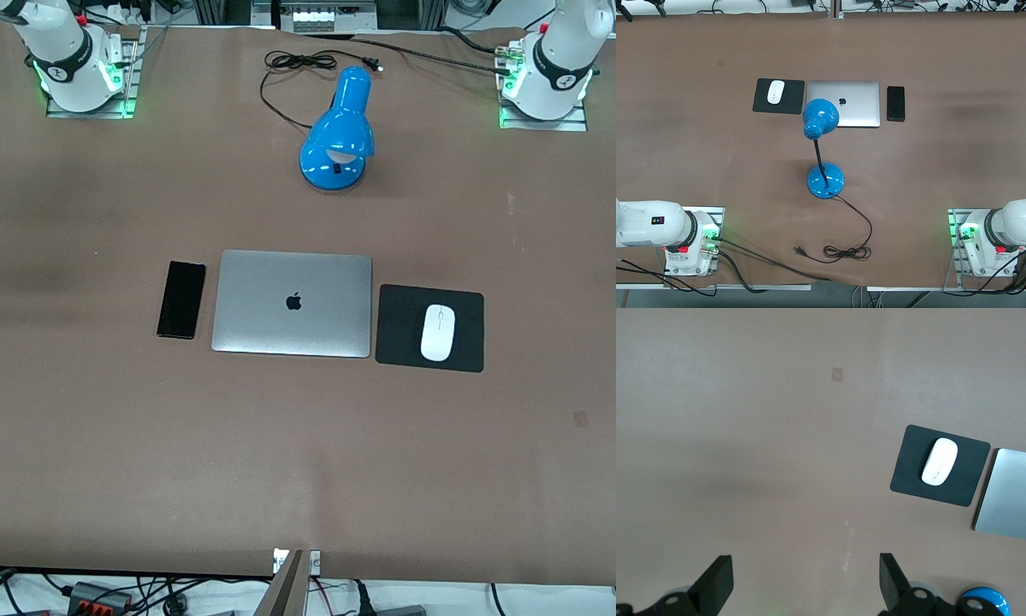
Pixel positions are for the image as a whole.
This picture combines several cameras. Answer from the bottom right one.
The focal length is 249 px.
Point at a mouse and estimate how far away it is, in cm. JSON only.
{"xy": [939, 461], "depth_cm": 55.9}
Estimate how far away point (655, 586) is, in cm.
64.7
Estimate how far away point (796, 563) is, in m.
0.635
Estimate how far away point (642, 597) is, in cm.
65.3
